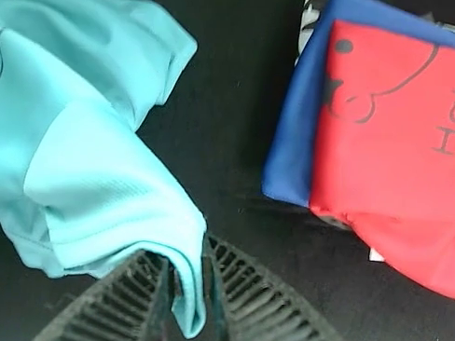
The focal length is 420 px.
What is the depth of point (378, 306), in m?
0.307
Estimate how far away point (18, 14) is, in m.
0.245
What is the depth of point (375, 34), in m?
0.253
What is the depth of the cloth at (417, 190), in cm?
25.0
